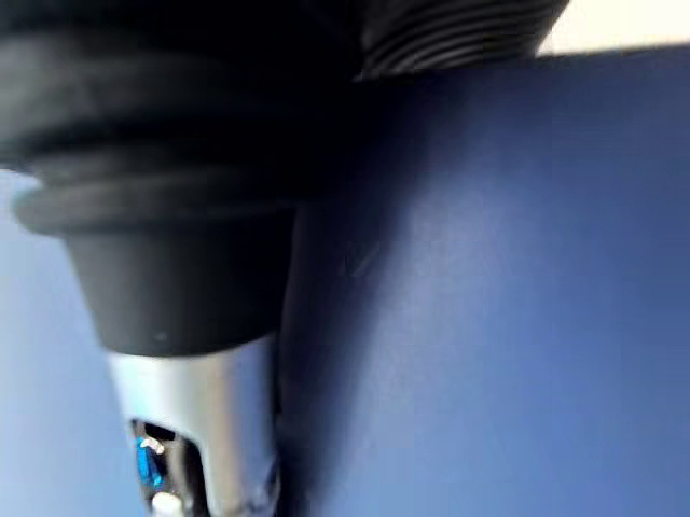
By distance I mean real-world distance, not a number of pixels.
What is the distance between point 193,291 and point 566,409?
99mm

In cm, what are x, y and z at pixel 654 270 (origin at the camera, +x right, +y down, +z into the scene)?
(7.9, 0.0, 7.8)

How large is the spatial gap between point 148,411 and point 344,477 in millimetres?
60

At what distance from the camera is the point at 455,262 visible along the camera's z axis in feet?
0.322

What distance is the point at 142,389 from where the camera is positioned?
2.58 inches

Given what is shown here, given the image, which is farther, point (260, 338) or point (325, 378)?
point (325, 378)

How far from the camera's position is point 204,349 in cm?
6.2

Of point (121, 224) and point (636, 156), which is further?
point (636, 156)

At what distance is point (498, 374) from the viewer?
0.095m

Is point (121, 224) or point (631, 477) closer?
point (121, 224)

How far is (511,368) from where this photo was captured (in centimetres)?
9.4

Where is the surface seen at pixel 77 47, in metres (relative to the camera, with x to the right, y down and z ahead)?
(-0.034, -0.030, 0.042)

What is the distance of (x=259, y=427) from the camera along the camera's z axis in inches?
2.87

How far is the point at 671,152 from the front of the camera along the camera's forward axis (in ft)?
0.248

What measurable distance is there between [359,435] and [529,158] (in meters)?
0.090

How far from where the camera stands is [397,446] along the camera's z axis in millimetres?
85

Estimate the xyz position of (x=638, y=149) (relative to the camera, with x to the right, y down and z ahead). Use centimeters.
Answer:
(7.5, -3.0, 7.8)

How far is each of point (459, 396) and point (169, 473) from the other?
8.0 centimetres

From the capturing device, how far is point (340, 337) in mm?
88

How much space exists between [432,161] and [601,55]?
0.153ft

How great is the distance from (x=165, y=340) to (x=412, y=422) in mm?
60
